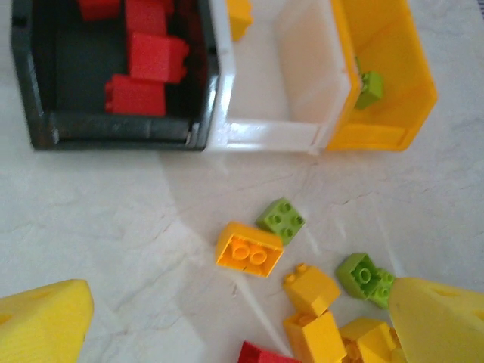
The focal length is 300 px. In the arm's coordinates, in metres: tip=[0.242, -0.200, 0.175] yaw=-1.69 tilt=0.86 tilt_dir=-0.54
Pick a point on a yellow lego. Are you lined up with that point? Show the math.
Yellow lego: pixel (249, 249)
Spot straight below the gripper: (152, 285)
Offset right in the picture ~ 0.071 m
Offset up in the picture ~ 0.027 m
Picture right, in the arm's axes = (cos(yaw), sin(yaw)) = (cos(-1.69), sin(-1.69)) = (-0.119, -0.993)
Picture up, in the arm's axes = (-sin(yaw), cos(yaw)) = (0.993, -0.119)
Move = offset right * picture right + offset up * picture up = 0.071 * (-0.119, -0.993) + 0.027 * (0.993, -0.119) = (0.018, -0.074) m
New position = tip + move = (0.242, -0.200) + (0.018, -0.074) = (0.260, -0.274) m
Length of the move = sqrt(0.018**2 + (-0.074)**2) = 0.076 m
Lined up (within 0.02 m)? 0.076 >= 0.02, so no
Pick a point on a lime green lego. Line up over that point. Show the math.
Lime green lego: pixel (281, 219)
Spot straight below the gripper: (152, 285)
Offset right in the picture ~ 0.102 m
Offset up in the picture ~ 0.054 m
Picture right, in the arm's axes = (cos(yaw), sin(yaw)) = (cos(-1.69), sin(-1.69)) = (-0.119, -0.993)
Picture up, in the arm's axes = (-sin(yaw), cos(yaw)) = (0.993, -0.119)
Move = offset right * picture right + offset up * picture up = 0.102 * (-0.119, -0.993) + 0.054 * (0.993, -0.119) = (0.041, -0.108) m
New position = tip + move = (0.242, -0.200) + (0.041, -0.108) = (0.283, -0.308) m
Length of the move = sqrt(0.041**2 + (-0.108)**2) = 0.116 m
Lined up to begin with (within 0.02 m)? 0.116 >= 0.02, so no
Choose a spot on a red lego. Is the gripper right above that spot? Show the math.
Red lego: pixel (130, 96)
Spot straight below the gripper: (152, 285)
Offset right in the picture ~ -0.033 m
Offset up in the picture ~ 0.136 m
Picture right, in the arm's axes = (cos(yaw), sin(yaw)) = (cos(-1.69), sin(-1.69)) = (-0.119, -0.993)
Picture up, in the arm's axes = (-sin(yaw), cos(yaw)) = (0.993, -0.119)
Move = offset right * picture right + offset up * picture up = -0.033 * (-0.119, -0.993) + 0.136 * (0.993, -0.119) = (0.139, 0.017) m
New position = tip + move = (0.242, -0.200) + (0.139, 0.017) = (0.381, -0.183) m
Length of the move = sqrt(0.139**2 + 0.017**2) = 0.140 m
Lined up (within 0.02 m)? 0.140 >= 0.02, so no
